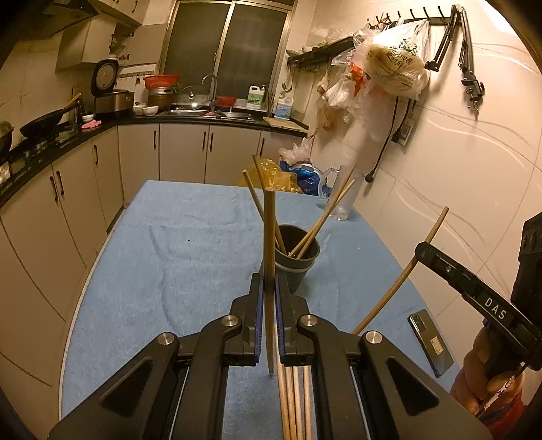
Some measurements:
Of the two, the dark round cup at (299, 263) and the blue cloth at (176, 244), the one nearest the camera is the dark round cup.
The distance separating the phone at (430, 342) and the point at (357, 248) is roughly 12 inches.
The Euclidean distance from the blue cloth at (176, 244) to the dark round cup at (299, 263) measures 10 inches.
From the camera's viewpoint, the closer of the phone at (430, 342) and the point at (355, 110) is the phone at (430, 342).
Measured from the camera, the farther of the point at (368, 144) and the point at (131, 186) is the point at (131, 186).
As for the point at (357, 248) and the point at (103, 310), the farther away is the point at (357, 248).
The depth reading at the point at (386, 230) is 27 inches.
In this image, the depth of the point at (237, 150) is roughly 55 inches.
